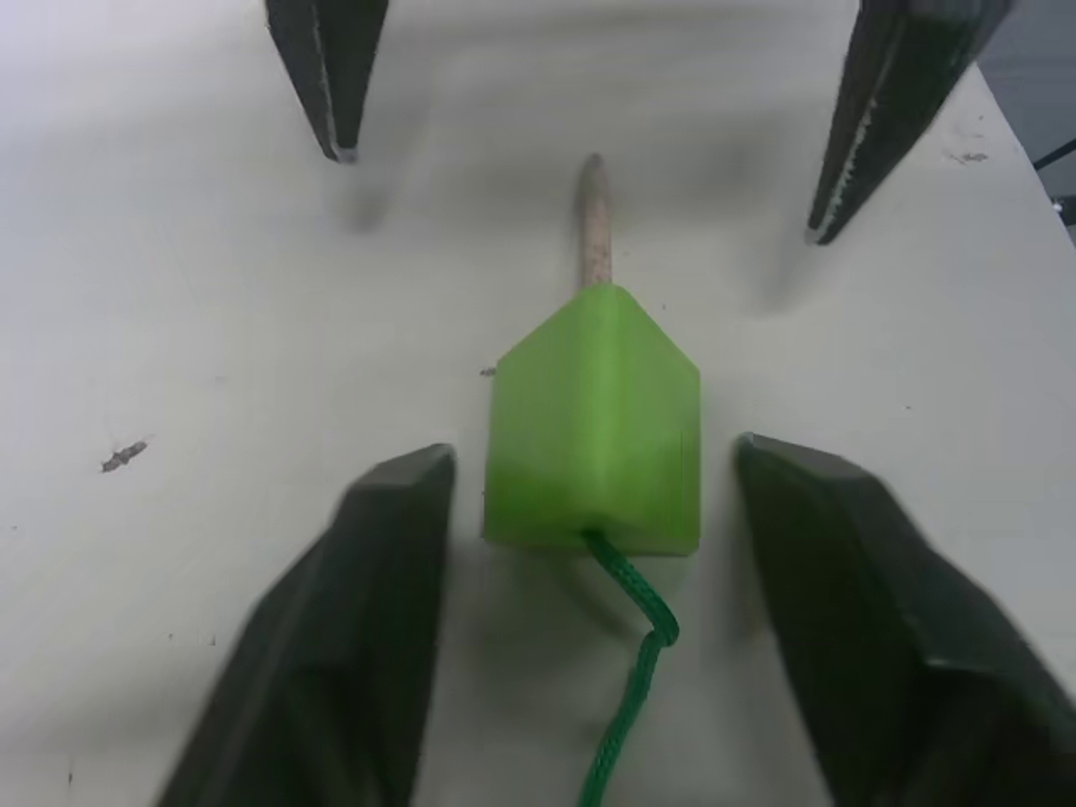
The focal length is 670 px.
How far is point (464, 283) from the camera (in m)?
0.113
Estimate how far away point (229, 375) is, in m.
0.109
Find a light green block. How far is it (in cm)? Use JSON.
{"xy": [596, 394], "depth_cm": 7.6}
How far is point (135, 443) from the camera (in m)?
0.106
